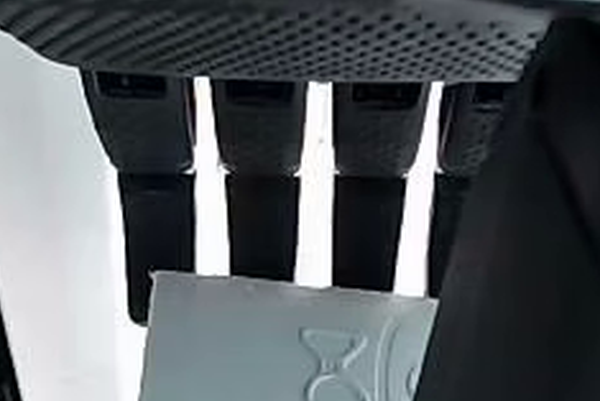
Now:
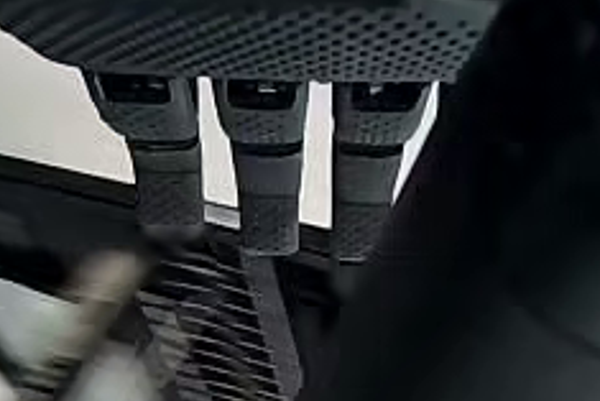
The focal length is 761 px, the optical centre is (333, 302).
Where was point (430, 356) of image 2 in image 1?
on the gripper
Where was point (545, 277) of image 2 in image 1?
on the gripper
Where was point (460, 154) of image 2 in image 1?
on the gripper
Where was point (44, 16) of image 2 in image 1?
on the gripper
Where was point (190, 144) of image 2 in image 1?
on the gripper
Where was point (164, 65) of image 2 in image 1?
on the gripper
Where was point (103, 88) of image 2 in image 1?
on the gripper
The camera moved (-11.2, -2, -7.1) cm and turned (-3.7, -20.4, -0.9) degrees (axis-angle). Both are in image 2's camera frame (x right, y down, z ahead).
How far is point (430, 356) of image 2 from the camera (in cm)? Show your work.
Match in image 1: it moves with the camera, so can't triangulate
Depth: about 5.1 cm
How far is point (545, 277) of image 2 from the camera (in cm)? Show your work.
Match in image 1: it moves with the camera, so can't triangulate
Depth: about 4.6 cm
